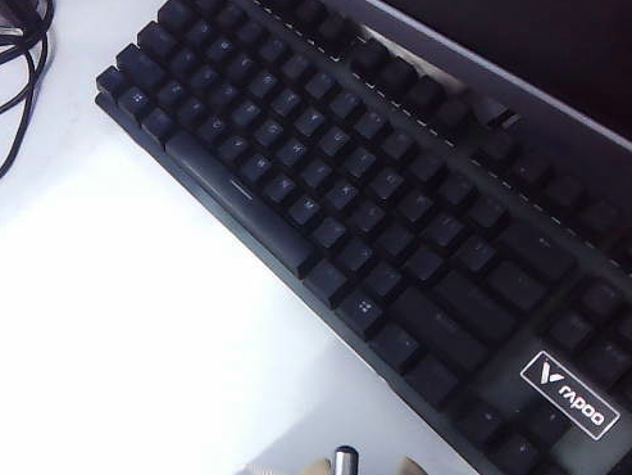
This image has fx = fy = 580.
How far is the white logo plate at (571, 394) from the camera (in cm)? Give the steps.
Real span: about 1.6 cm
Edge pixels: (558, 408), (581, 381)
Span in the image = sqrt((581 - 558)^2 + (408 - 381)^2) = 35 px
Distance = focal length * real span / span in the image = 580 * 1.6 / 35 = 26.5 cm
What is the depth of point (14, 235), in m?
0.386
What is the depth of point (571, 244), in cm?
27.0
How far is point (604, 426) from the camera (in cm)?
25.5
